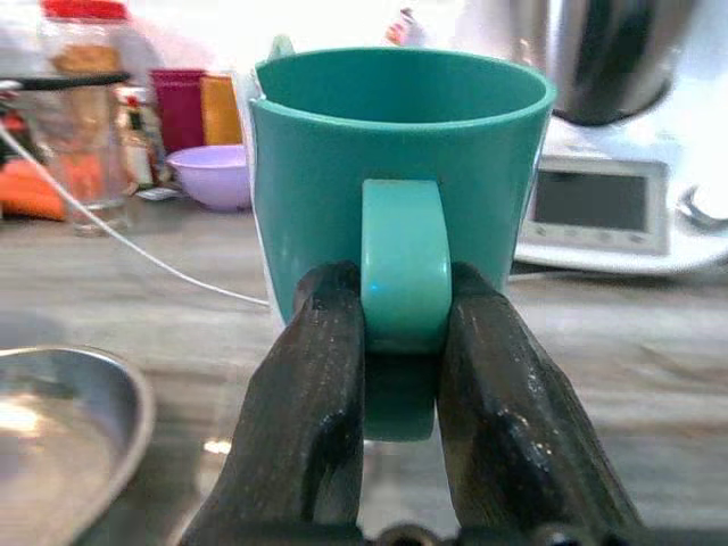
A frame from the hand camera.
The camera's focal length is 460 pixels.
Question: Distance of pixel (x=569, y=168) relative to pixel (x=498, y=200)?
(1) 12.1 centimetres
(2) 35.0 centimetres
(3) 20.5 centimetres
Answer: 2

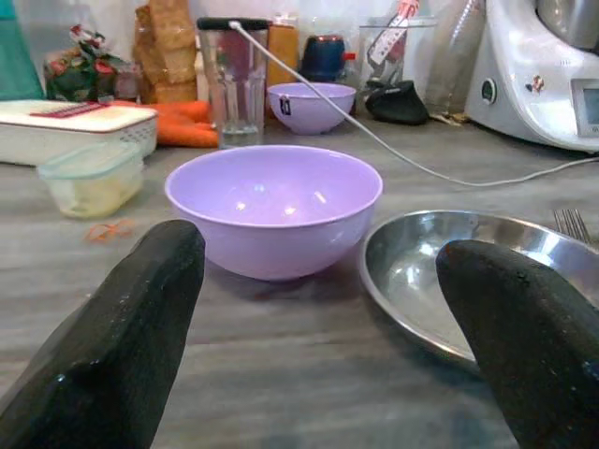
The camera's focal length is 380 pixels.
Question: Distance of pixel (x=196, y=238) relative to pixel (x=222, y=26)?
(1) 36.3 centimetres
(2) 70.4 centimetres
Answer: 1

